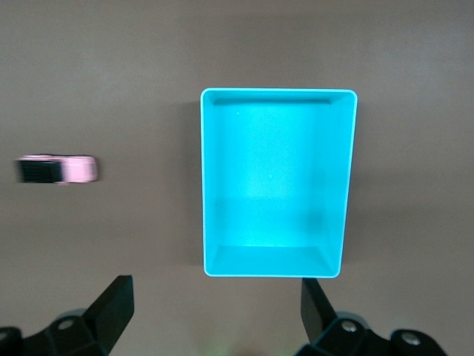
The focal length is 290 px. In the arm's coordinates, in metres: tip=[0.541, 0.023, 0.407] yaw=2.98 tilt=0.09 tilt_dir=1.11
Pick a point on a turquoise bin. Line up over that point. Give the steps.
Turquoise bin: pixel (277, 144)
Spot straight below the gripper: (236, 169)
Error right in the image ≈ 0.077 m
Error up in the image ≈ 0.046 m
Image right, in the arm's axes = (cos(yaw), sin(yaw)) = (cos(2.98), sin(2.98)) = (-0.987, 0.161)
Image up, in the arm's axes = (-sin(yaw), cos(yaw)) = (-0.161, -0.987)
Move = error right * image right + error up * image up = 0.077 * (-0.987, 0.161) + 0.046 * (-0.161, -0.987) = (-0.083, -0.033) m
Goal = tip + move = (0.541, 0.023) + (-0.083, -0.033) = (0.458, -0.010) m
Distance to move = sqrt((-0.083)^2 + (-0.033)^2) = 0.089 m
Lined up before the move (within 0.02 m)? 0.089 >= 0.02, so no
